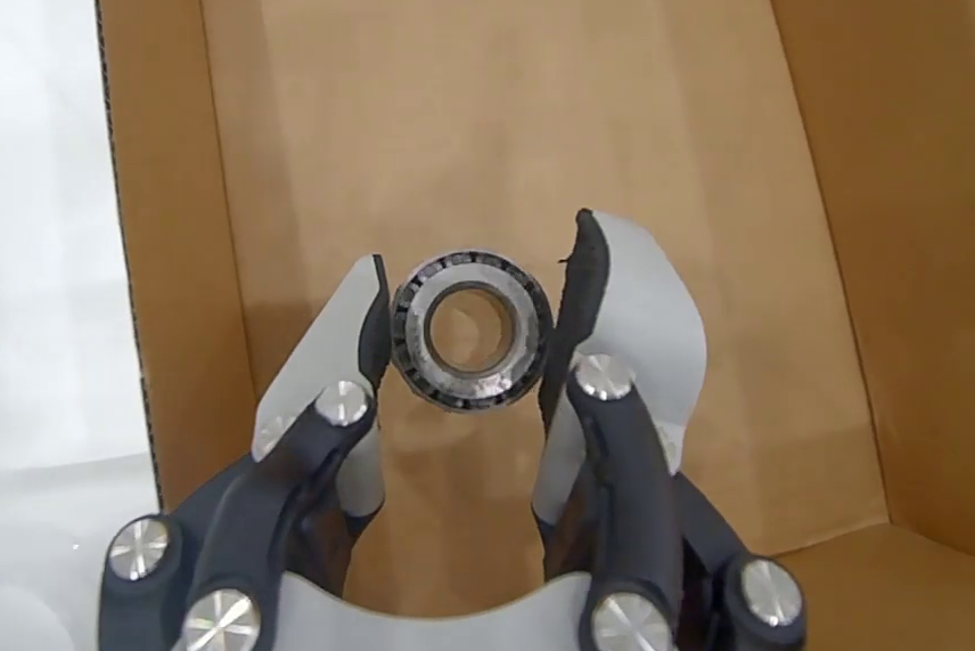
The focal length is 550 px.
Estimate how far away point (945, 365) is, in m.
0.142
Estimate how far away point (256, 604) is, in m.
0.059
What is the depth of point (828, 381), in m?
0.174
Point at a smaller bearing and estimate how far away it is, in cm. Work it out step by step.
Position in the image: (492, 374)
Edges: (452, 409), (486, 251)
Apparent size = √((486 − 452)² + (409 − 251)²) = 162 px
Physical size ≈ 3.5 cm
Depth = focal length × physical size / apparent size = 550 × 3.5 / 162 = 11.9 cm
